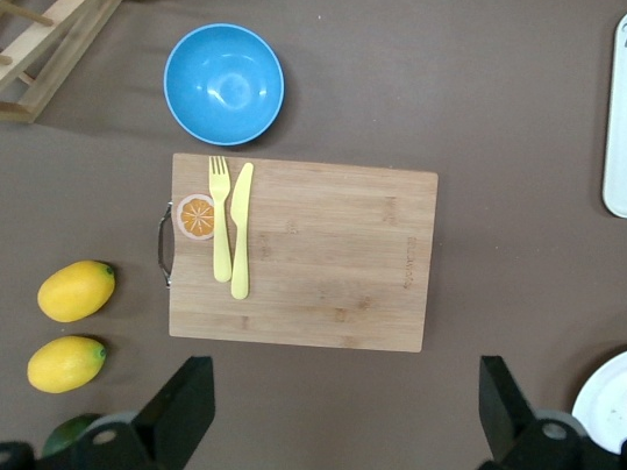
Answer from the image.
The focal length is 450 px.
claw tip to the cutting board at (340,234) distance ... 16.0 in
